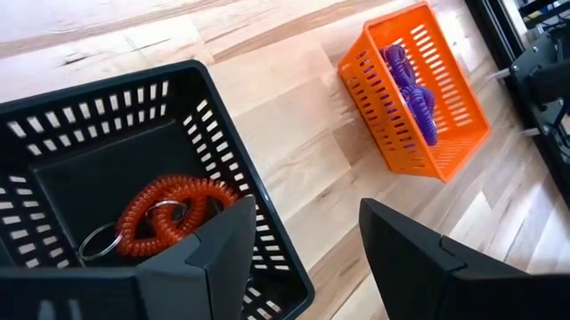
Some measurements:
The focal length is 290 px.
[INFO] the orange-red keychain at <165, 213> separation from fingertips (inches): 4
